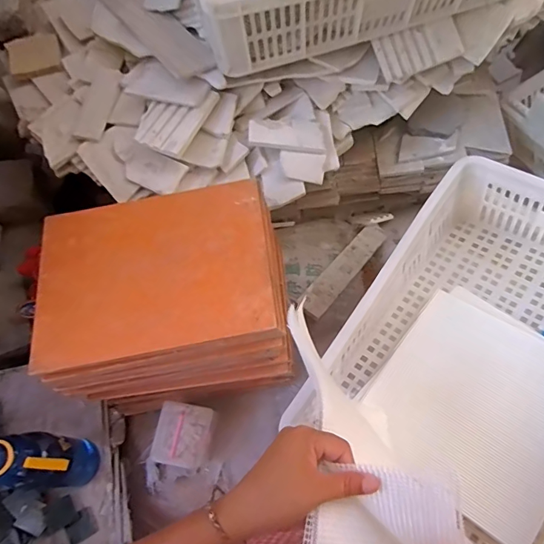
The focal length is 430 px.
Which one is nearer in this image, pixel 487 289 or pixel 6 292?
pixel 487 289

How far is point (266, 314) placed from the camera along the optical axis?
595mm

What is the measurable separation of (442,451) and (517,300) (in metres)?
0.308

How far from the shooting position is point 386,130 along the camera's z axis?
1.032 metres

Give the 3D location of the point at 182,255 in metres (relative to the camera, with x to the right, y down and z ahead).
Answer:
(-0.134, -0.022, 0.683)

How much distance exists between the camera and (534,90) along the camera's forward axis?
3.587 feet

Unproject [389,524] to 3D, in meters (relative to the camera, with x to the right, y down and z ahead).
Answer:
(0.095, 0.203, 0.315)

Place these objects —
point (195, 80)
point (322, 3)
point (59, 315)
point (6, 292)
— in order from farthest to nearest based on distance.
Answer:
point (6, 292), point (195, 80), point (322, 3), point (59, 315)

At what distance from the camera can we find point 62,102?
962 millimetres

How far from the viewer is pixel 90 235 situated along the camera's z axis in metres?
0.737

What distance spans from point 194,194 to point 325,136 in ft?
0.949

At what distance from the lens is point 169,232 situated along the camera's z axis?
0.710 metres

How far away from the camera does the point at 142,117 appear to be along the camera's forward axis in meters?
0.839

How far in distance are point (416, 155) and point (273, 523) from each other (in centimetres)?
89.2

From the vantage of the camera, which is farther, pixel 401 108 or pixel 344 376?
pixel 401 108

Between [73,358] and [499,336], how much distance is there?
654 mm

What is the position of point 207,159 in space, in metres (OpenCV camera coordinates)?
(-0.116, -0.205, 0.849)

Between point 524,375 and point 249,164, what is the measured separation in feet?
2.034

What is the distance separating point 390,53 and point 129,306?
656 millimetres

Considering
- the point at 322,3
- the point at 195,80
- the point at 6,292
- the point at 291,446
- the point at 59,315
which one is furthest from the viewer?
the point at 6,292

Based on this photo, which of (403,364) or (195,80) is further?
(195,80)

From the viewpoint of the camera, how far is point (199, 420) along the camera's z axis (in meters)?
0.796

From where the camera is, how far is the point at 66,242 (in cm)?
73.2
